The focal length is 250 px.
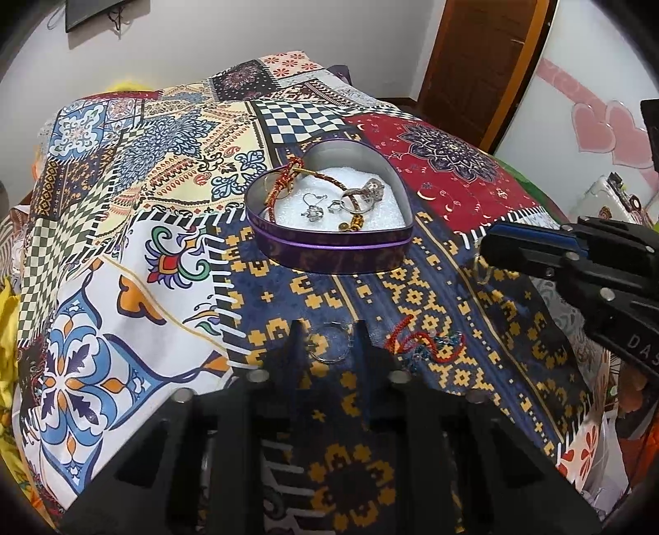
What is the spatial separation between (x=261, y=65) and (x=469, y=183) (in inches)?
23.61

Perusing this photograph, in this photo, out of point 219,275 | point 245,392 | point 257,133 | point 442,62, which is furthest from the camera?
point 442,62

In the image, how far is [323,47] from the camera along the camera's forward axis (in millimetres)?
1077

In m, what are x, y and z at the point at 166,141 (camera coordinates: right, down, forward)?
(-0.166, -0.125, 0.194)

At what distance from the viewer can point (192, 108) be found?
0.232m

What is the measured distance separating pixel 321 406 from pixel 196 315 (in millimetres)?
77

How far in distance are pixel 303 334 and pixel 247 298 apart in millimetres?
39

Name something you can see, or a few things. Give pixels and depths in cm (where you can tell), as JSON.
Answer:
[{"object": "patchwork bedspread", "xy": [124, 255], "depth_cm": 11.4}, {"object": "silver hoop", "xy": [330, 348]}]

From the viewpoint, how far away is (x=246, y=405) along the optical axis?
0.064m

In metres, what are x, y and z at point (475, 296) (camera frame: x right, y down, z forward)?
(0.089, 0.019, 0.136)

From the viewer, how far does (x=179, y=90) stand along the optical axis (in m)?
0.442

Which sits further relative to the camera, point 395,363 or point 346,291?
point 346,291

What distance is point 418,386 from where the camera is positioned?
0.073 meters

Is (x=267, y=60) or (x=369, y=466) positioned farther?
(x=267, y=60)

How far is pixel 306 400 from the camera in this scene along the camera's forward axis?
0.331 feet

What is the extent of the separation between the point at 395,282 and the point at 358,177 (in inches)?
3.05

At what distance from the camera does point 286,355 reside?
93 millimetres

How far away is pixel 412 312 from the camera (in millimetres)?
133
